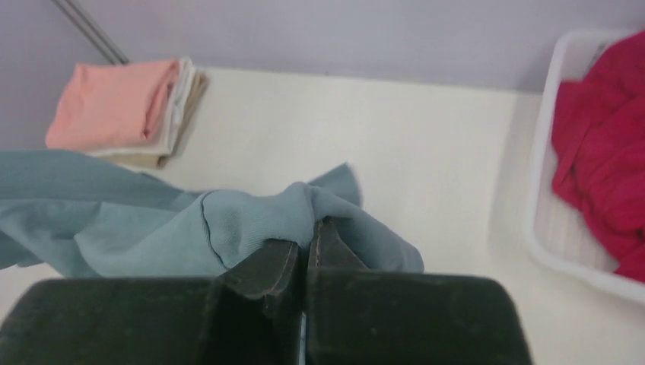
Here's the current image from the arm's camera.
Work out which of the point at (88, 105) and the point at (521, 311) is closer to the camera.

That's the point at (521, 311).

Find the distance between the point at (605, 275) and the camera.

The point at (605, 275) sits about 289 mm away.

How much depth separates the point at (543, 17) from the point at (166, 30)?

The point at (166, 30) is farther by 260 mm.

How far off is the point at (408, 122) from whoever took this picture?

Roughly 547 mm from the viewpoint.

What distance is the point at (94, 73) from the camera at?

Close to 654 mm.

